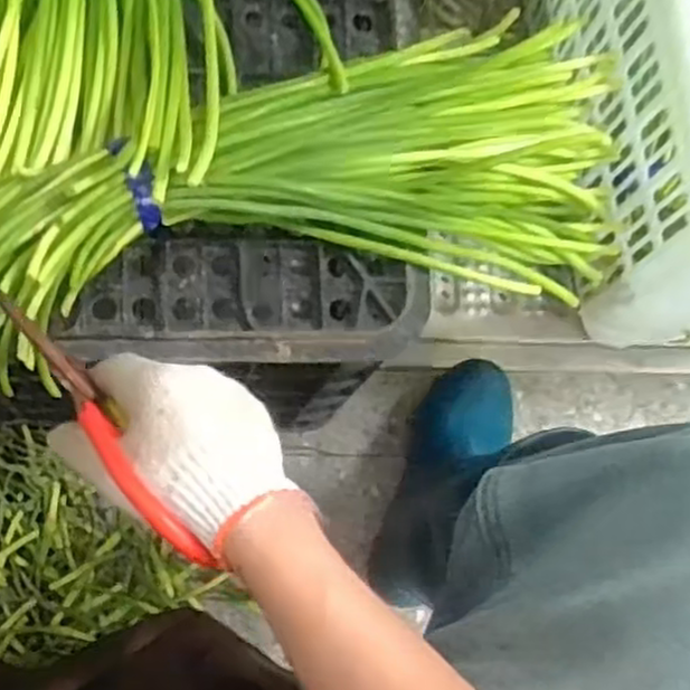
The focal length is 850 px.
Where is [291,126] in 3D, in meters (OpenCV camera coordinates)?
(-0.034, -0.120, 0.500)

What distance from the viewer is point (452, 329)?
86.7 centimetres

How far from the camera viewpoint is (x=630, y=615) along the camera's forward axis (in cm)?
34.4

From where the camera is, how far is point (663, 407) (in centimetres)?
88.0

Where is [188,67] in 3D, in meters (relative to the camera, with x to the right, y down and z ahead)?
(-0.097, -0.162, 0.522)

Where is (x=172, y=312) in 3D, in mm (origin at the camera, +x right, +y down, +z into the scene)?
(-109, -18, 522)

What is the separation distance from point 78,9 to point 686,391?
66.8 centimetres

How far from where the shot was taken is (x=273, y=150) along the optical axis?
50.1 centimetres

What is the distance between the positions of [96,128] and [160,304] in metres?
0.113

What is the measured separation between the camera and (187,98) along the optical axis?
497mm

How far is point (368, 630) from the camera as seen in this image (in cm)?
34.2

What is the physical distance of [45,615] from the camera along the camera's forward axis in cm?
66.1

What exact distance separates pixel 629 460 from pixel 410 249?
0.224 m

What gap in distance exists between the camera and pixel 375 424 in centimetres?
80.8

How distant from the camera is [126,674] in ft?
1.742
